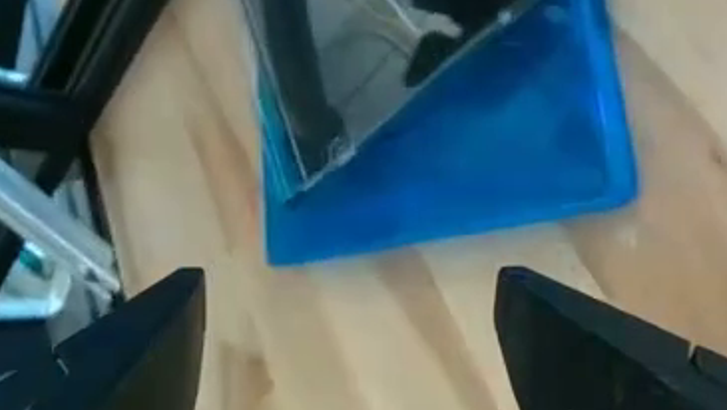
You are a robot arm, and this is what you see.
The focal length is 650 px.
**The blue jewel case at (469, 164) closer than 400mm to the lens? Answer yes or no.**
Yes.

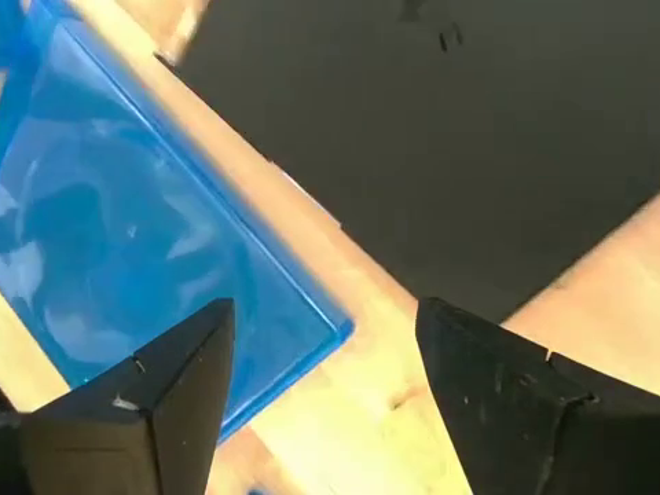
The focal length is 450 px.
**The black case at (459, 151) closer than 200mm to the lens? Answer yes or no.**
Yes.

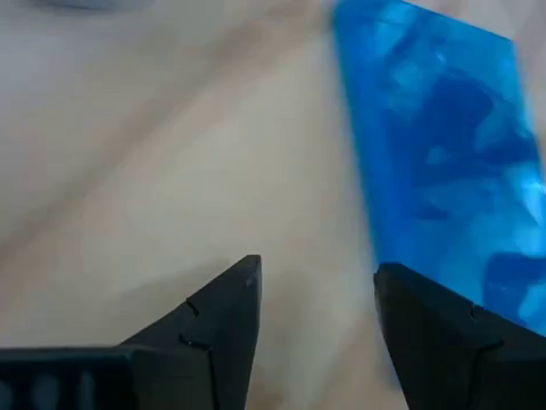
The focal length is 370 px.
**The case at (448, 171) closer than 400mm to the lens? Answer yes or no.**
Yes.

